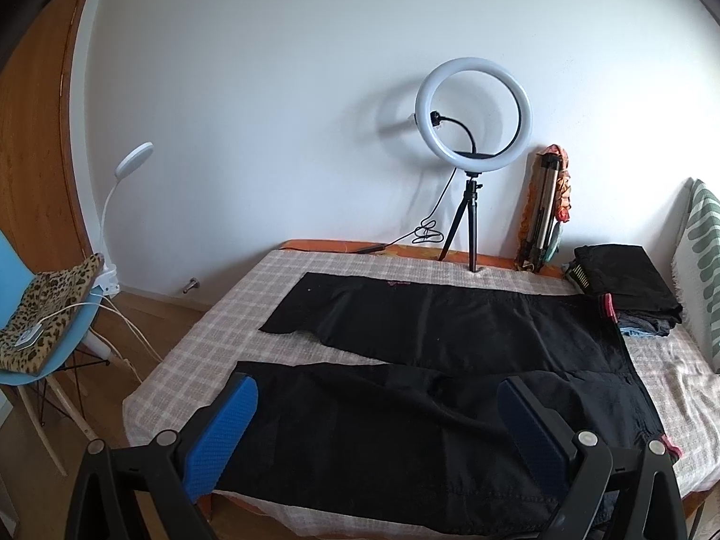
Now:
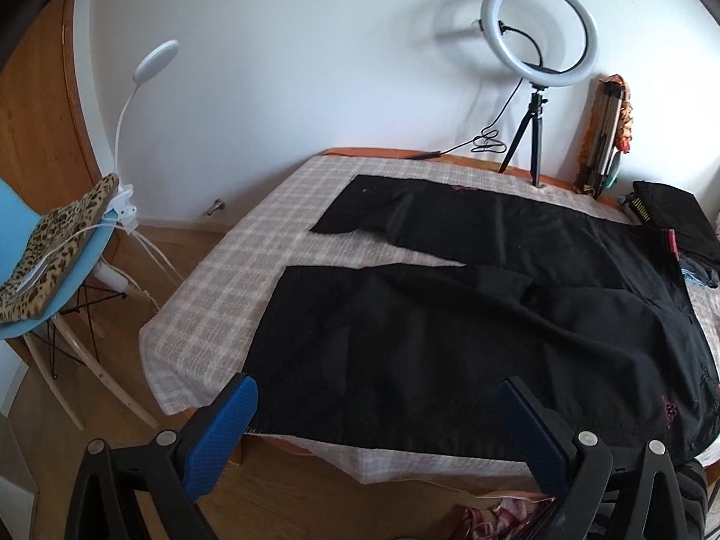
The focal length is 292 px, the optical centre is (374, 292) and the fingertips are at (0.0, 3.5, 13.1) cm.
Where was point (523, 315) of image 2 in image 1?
[424, 407]
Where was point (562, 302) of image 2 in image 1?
[466, 390]
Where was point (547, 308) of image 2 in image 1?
[451, 397]
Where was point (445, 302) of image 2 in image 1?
[356, 397]
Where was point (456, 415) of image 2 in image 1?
[356, 486]
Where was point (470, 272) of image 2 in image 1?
[381, 371]
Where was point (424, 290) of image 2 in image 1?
[341, 386]
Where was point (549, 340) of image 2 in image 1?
[449, 426]
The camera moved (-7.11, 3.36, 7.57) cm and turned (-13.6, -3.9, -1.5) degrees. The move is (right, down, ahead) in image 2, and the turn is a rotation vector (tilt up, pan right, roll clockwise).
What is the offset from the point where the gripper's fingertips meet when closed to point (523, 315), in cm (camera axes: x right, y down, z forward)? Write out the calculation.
In image 1: (424, 407)
Lens distortion: too large to triangulate
Depth by eye ≈ 26.1 cm
Right of the camera ≈ 14.7 cm
Down from the camera ≈ 2.3 cm
Offset = (right, down, depth) - fingertips = (14.7, 2.3, 26.1) - (0.0, 3.5, 13.1) = (14.7, -1.2, 13.0) cm
Between the fingers? no
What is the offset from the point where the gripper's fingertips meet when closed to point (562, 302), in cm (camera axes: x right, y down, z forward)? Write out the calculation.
In image 1: (466, 390)
Lens distortion: too large to triangulate
Depth by eye ≈ 27.5 cm
Right of the camera ≈ 20.8 cm
Down from the camera ≈ 1.1 cm
Offset = (right, down, depth) - fingertips = (20.8, 1.1, 27.5) - (0.0, 3.5, 13.1) = (20.8, -2.4, 14.4) cm
Between the fingers? no
